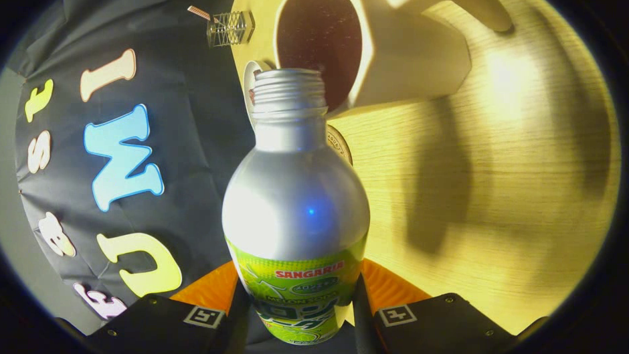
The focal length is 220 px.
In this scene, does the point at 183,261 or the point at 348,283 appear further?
the point at 183,261

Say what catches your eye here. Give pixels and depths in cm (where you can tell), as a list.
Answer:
- bottle [296,202]: 7.3 cm
- cup [363,48]
- table [503,189]

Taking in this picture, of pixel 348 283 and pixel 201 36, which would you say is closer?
pixel 348 283

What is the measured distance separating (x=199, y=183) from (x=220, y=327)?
61.5 centimetres

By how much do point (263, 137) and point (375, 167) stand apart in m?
0.180

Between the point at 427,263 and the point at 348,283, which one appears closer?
the point at 348,283

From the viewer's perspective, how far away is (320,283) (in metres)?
0.082

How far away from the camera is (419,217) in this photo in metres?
0.205

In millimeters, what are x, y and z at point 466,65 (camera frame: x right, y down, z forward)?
(102, -82, 99)

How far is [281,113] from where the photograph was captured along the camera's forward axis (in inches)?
2.88

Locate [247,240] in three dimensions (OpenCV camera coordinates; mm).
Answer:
(-24, 27, 76)

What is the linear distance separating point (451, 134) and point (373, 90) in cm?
11.1

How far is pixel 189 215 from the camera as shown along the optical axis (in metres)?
0.576

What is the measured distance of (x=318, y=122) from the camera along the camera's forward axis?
0.080 metres

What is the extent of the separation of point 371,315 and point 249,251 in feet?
0.203

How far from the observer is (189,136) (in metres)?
0.583

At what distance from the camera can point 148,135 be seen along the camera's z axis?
533mm

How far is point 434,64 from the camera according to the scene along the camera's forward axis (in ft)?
0.268
